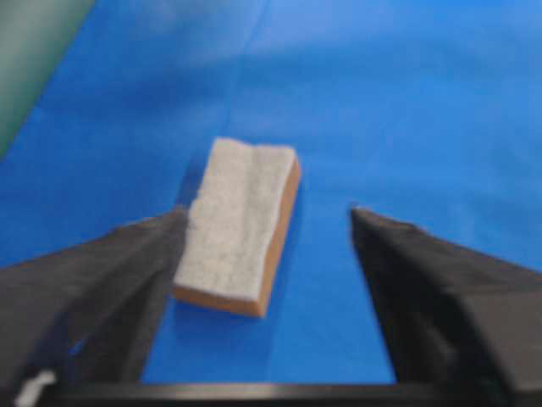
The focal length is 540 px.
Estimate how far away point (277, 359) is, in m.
0.283
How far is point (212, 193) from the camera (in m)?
0.295
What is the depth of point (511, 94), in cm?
36.6
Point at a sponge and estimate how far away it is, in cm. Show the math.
Pixel: (239, 222)
Endpoints: (217, 309), (256, 146)
Size in the image = sqrt((256 - 217)^2 + (309 - 146)^2) = 168 px
True size ≈ 9.4 cm
Depth = focal length * true size / size in the image = 540 * 9.4 / 168 = 30.2 cm
